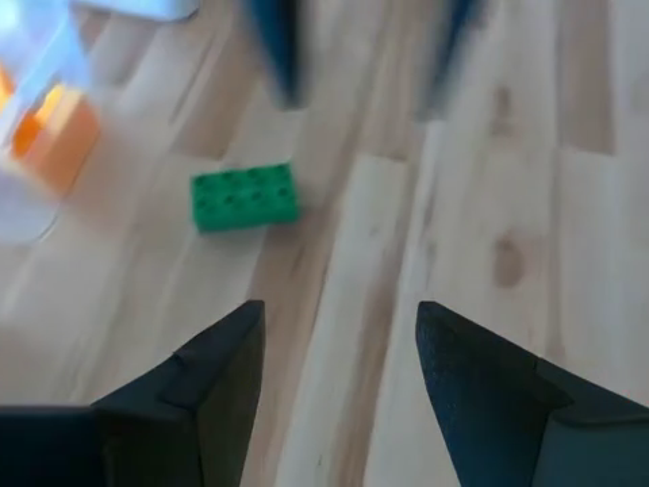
Compare the depth of the spot at [609, 280] and the spot at [394, 129]. Which is farther? The spot at [394, 129].
How much is the distance from the green block at [245, 196] to the spot at [114, 311] in cm? 10.5 cm.
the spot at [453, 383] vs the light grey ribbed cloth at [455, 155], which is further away I don't see the light grey ribbed cloth anywhere in the frame.
